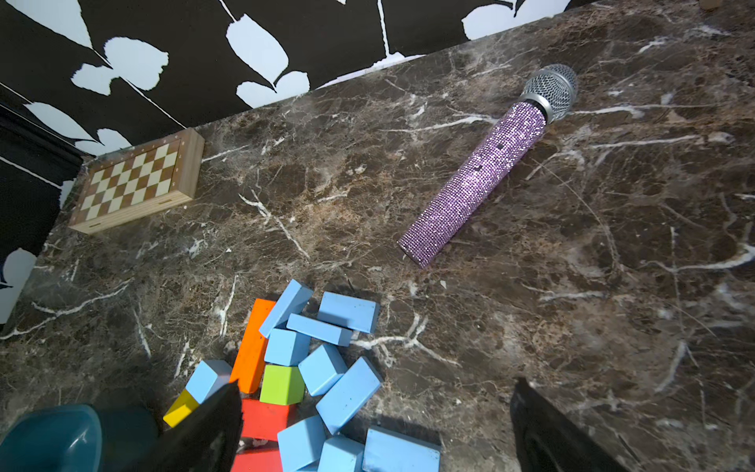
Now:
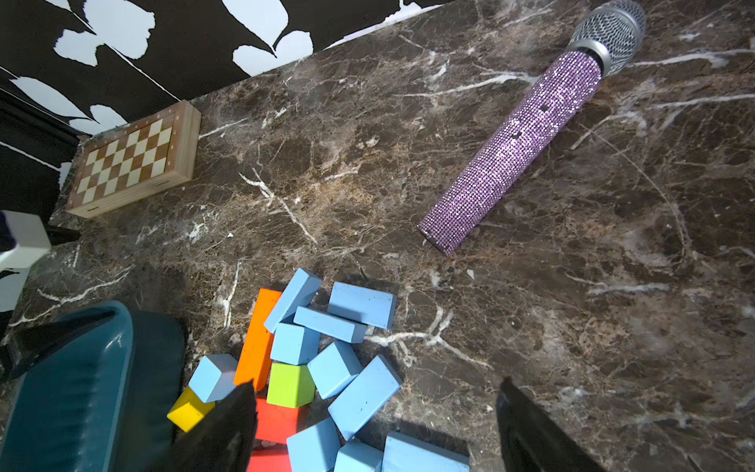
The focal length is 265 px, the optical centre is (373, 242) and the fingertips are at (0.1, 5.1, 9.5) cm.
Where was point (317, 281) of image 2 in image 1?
[308, 292]
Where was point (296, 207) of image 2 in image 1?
[291, 225]
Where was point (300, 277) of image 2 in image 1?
[293, 288]
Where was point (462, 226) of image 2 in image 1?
[434, 243]
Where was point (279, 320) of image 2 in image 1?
[273, 326]
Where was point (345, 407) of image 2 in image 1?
[331, 404]
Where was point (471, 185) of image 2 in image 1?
[442, 208]
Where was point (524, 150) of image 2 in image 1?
[485, 180]
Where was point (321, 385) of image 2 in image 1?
[309, 384]
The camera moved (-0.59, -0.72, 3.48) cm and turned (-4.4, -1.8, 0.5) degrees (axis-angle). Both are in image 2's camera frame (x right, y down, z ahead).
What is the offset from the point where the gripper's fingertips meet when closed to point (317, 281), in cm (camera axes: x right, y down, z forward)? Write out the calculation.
Same point in image 1: (308, 292)
Lens distortion: small, but non-square pixels can throw off triangulation
Estimated depth ≈ 26.7 cm
Right of the camera ≈ -5.7 cm
Down from the camera ≈ 3.7 cm
Offset = (right, down, depth) − fingertips = (-5.7, 3.7, 26.7) − (0.1, 5.1, 9.5) = (-5.8, -1.4, 17.2) cm
Would the fingertips close on that exact spot? no
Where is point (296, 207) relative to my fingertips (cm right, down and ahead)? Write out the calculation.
Same point in image 1: (291, 225)
Lens distortion: small
Corrected for the turn = (291, 225) rotated by (4.4, 1.8, -0.5) degrees = (299, 205)
Disparity in x = 299 − 296 = 3 px, too small to triangulate
Estimated depth ≈ 31.6 cm
Right of the camera ≈ -9.3 cm
Down from the camera ≈ -3.9 cm
Offset = (right, down, depth) − fingertips = (-9.3, -3.9, 31.6) − (0.1, 5.1, 9.5) = (-9.4, -9.0, 22.1) cm
Would the fingertips close on that exact spot? no
